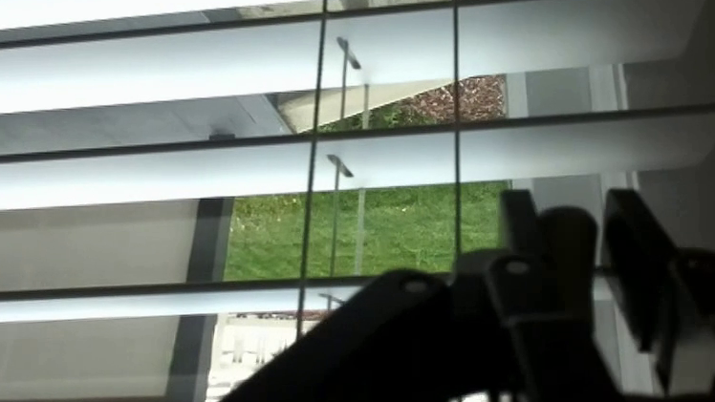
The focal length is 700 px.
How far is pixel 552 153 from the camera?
0.19m

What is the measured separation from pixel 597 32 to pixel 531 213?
0.09 m

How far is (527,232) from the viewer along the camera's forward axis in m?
0.14

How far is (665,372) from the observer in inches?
5.03

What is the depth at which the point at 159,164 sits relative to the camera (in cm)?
21.5

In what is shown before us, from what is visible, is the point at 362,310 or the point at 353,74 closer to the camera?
the point at 362,310

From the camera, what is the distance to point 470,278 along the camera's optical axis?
0.13 m

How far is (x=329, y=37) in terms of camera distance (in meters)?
0.22

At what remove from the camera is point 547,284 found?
0.395 feet

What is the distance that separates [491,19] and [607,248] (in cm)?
7.9

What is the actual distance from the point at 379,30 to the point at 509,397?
13.6 cm

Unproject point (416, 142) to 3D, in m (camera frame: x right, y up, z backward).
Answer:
(0.016, 0.016, -0.191)

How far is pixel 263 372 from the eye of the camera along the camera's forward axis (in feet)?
0.34

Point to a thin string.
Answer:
[456, 48]

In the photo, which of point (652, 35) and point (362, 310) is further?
point (652, 35)

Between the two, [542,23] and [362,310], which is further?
[542,23]

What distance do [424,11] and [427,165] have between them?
0.05m

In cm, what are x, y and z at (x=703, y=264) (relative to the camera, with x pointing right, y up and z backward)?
(6.3, -1.2, -12.2)
